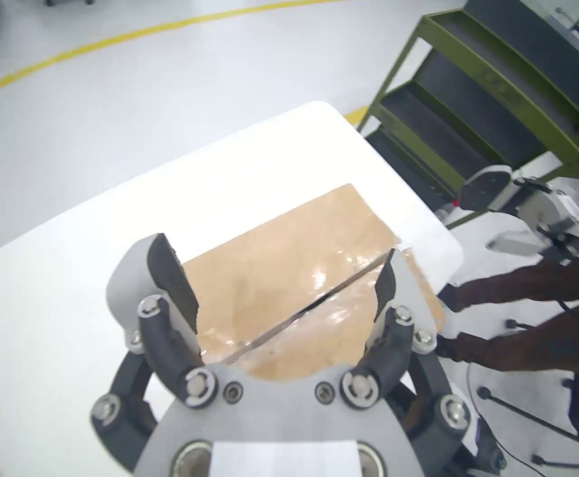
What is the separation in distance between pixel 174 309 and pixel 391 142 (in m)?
1.50

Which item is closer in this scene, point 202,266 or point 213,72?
point 202,266

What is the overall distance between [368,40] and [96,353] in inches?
117.62

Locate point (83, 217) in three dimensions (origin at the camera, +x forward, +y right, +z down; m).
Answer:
(0.404, -0.388, -0.046)

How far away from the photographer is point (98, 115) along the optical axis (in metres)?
1.20

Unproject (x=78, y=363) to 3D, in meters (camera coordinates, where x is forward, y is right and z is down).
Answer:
(0.327, -0.334, 0.202)

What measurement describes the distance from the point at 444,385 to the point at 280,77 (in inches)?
78.13

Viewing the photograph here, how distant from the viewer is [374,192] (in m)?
0.55

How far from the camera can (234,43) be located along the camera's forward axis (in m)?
1.63

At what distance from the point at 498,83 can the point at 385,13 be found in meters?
2.91

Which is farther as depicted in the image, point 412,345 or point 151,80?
point 151,80

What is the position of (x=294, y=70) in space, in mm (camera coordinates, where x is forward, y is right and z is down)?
(1641, 101, -1330)

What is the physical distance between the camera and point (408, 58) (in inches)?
76.03

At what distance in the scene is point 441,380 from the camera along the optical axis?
0.07 meters

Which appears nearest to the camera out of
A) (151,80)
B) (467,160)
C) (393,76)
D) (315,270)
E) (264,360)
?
(264,360)

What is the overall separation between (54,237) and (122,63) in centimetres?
168.8

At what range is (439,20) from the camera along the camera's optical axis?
0.65 m

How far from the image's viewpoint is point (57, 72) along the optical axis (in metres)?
1.25

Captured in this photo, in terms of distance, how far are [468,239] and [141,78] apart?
2341 mm

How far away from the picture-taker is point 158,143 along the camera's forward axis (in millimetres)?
1207

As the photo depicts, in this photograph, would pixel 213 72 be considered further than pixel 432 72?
Yes

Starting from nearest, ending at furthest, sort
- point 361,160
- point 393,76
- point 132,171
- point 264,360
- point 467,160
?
1. point 264,360
2. point 361,160
3. point 393,76
4. point 467,160
5. point 132,171

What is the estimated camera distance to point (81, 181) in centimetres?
105.1
